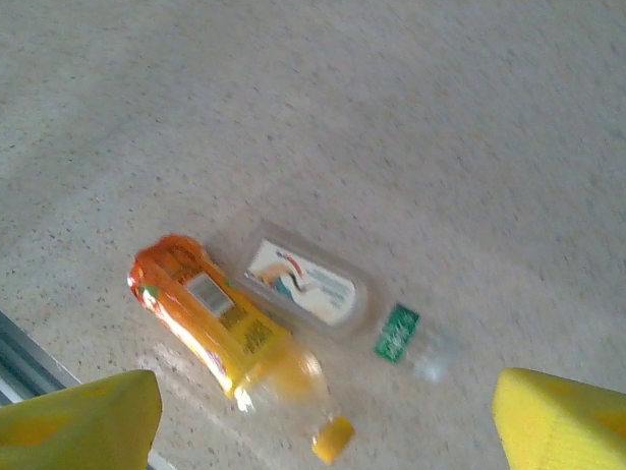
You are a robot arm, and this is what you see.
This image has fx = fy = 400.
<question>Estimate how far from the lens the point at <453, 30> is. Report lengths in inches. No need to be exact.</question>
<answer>I'd say 14 inches.</answer>
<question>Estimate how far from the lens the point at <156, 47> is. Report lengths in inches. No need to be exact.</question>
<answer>I'd say 16 inches.</answer>
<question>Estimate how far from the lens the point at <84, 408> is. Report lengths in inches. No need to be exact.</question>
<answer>I'd say 3 inches.</answer>
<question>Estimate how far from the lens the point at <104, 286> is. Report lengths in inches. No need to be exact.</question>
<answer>I'd say 15 inches.</answer>
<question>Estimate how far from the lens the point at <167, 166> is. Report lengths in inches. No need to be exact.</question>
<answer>I'd say 15 inches.</answer>
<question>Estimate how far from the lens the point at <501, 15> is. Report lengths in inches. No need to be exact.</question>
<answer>I'd say 14 inches.</answer>
